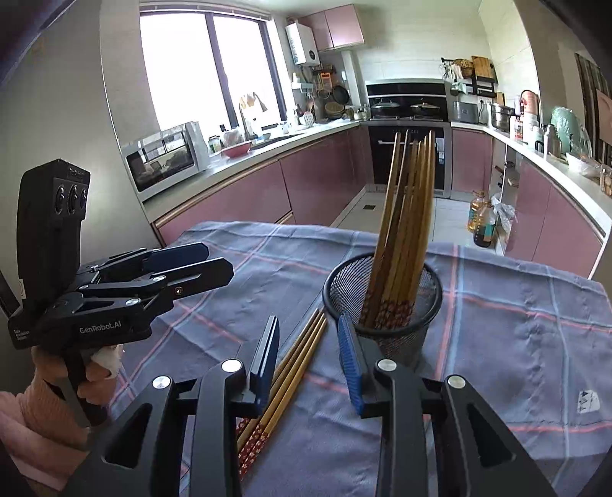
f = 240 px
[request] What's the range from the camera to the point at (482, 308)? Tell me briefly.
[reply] The z-distance from the camera to the point at (482, 308) is 218 millimeters.
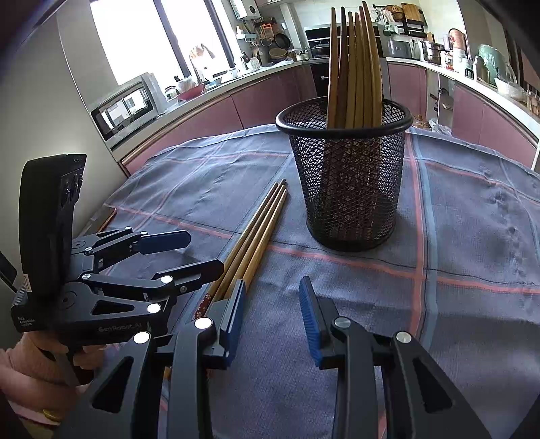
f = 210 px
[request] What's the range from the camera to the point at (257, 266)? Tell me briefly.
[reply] The z-distance from the camera to the point at (257, 266) is 165 millimeters.
